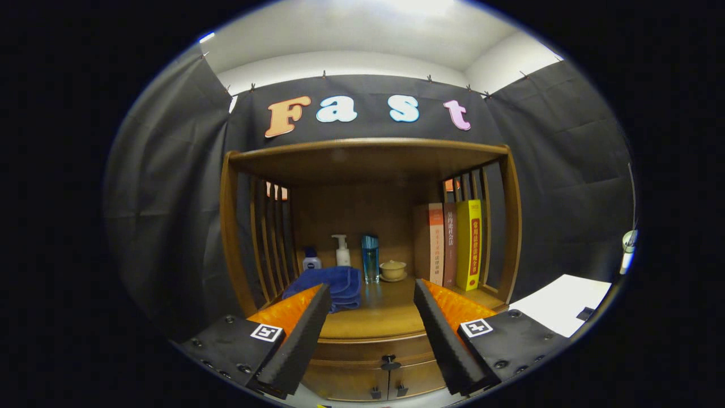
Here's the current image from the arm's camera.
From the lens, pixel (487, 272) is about 38.5 centimeters away.
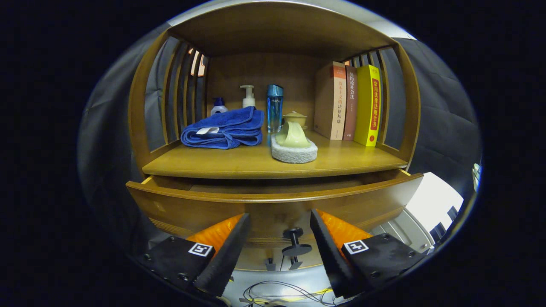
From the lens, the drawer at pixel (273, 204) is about 12.8 centimeters away.
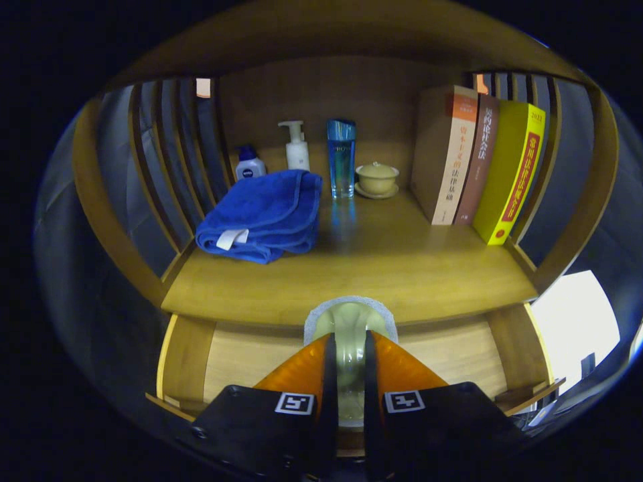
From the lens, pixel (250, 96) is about 34.3 centimeters away.
